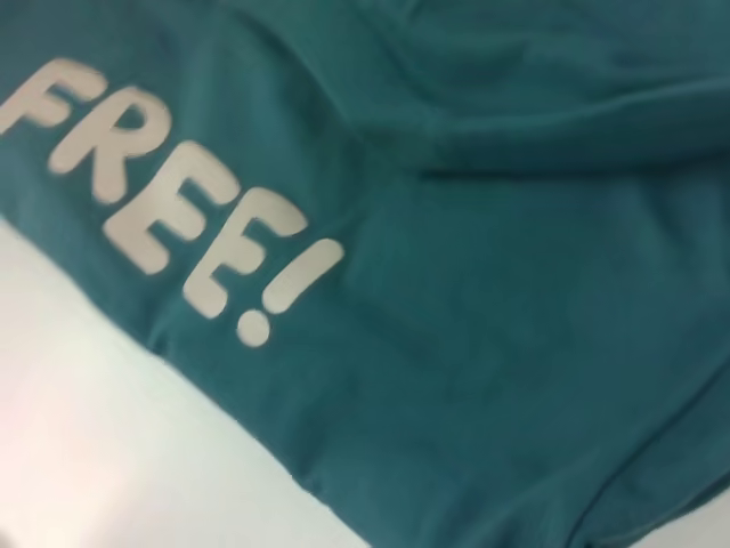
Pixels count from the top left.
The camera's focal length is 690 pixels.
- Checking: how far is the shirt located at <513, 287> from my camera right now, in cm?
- 23 cm.
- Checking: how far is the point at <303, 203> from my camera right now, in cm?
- 26 cm.
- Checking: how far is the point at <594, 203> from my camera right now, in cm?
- 24 cm.
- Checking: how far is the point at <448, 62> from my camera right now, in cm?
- 26 cm.
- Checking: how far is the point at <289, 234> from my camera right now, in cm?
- 26 cm.
